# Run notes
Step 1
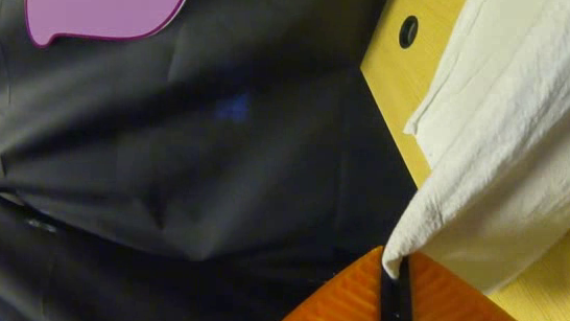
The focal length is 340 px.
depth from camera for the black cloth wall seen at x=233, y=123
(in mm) 569 millimetres
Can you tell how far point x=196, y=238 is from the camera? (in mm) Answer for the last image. 664 millimetres
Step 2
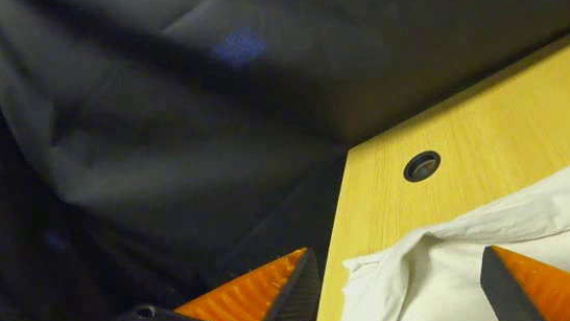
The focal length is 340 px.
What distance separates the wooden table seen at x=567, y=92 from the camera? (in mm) 278 millimetres
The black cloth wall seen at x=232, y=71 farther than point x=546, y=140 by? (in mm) 169 millimetres
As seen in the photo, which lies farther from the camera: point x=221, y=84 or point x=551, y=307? Point x=221, y=84
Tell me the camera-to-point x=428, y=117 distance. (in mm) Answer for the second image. 459 millimetres
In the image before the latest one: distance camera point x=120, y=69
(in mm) 470 millimetres
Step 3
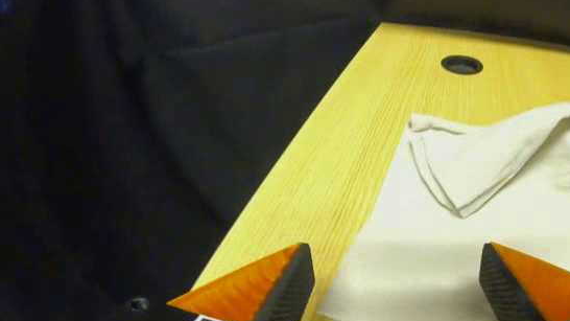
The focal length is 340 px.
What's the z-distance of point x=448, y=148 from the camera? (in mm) 219 millimetres
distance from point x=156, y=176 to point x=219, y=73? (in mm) 240 millimetres
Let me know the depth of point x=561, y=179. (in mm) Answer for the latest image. 166 millimetres
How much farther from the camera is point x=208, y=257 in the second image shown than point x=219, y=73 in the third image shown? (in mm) 81 millimetres
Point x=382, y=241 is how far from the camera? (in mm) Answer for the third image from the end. 711 millimetres
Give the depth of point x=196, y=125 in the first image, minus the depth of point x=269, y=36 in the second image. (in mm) 164 millimetres
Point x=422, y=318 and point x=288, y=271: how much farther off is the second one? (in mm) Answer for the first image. 554 millimetres
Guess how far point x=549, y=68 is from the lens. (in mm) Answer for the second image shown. 326 millimetres
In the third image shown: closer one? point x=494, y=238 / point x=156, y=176 Point x=494, y=238
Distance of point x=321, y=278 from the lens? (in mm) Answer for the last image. 172 millimetres
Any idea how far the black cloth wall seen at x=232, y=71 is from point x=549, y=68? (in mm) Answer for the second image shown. 436 millimetres
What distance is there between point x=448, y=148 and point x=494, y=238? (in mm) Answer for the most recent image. 90 millimetres
